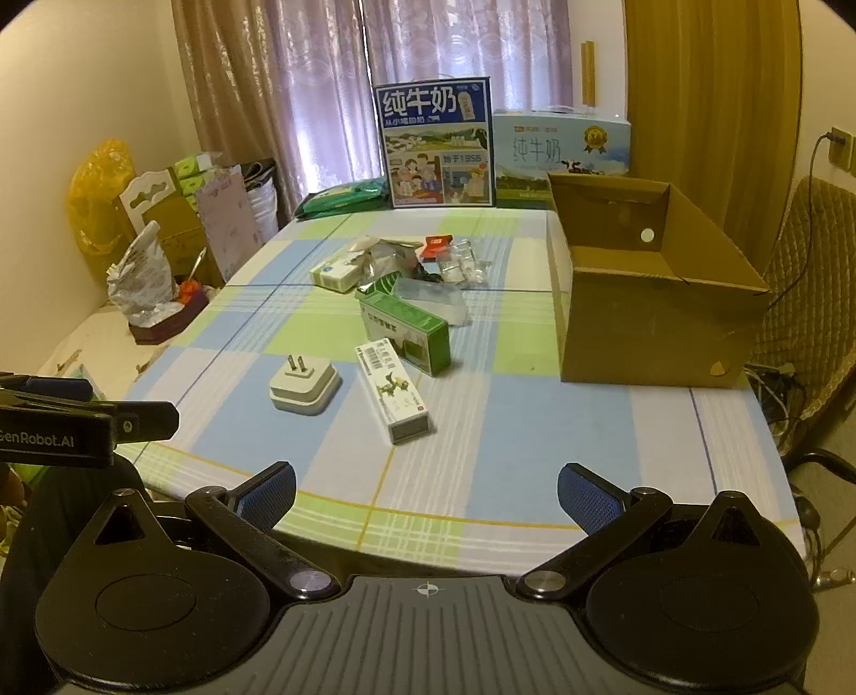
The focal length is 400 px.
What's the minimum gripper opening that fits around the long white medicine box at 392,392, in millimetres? Around 41 mm.
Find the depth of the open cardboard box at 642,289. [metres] Around 0.308 m.
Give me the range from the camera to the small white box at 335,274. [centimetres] Around 57.9 cm.
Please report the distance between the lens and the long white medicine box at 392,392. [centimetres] Around 37.4 cm.
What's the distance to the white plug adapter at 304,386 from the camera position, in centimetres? Around 39.1 cm.
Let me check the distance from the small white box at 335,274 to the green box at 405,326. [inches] Around 8.9 in.
